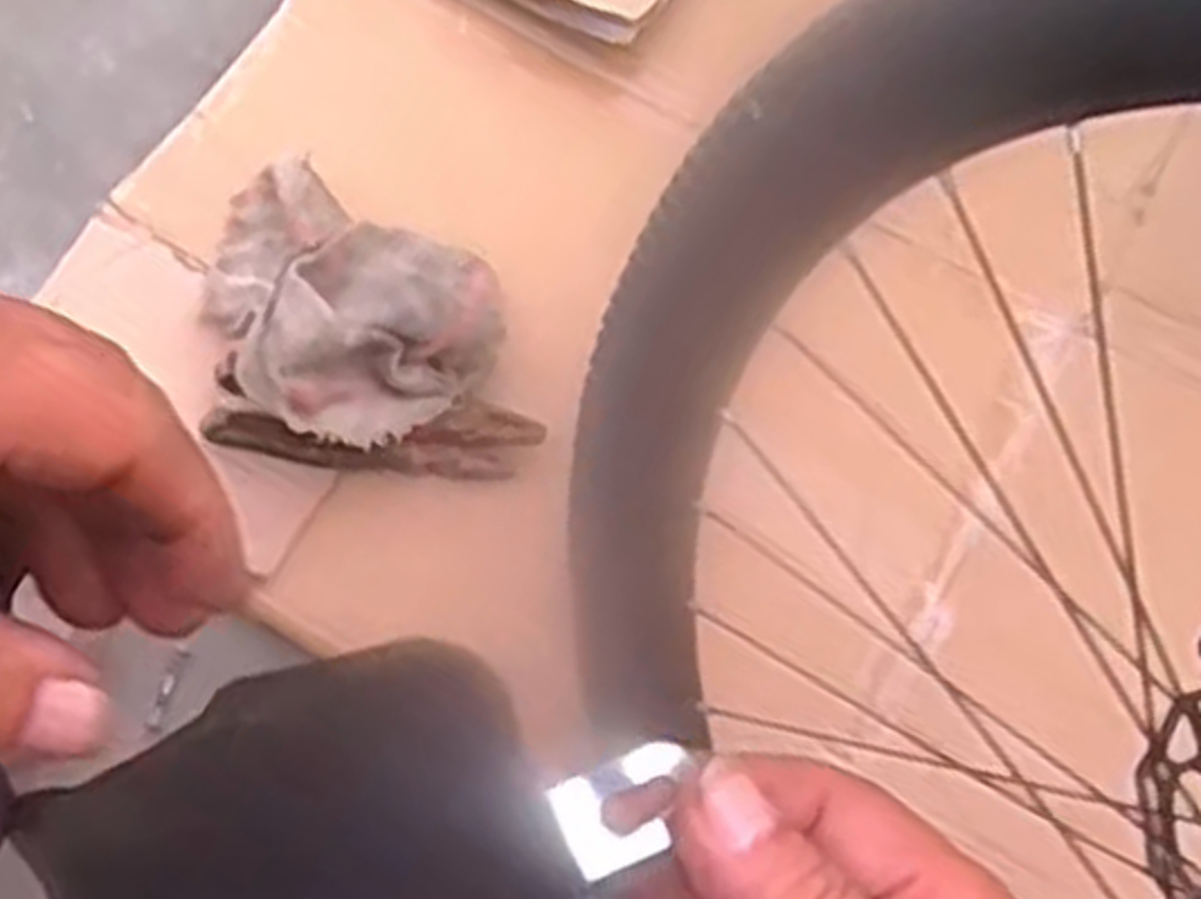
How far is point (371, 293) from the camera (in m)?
0.789
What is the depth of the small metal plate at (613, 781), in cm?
28.5
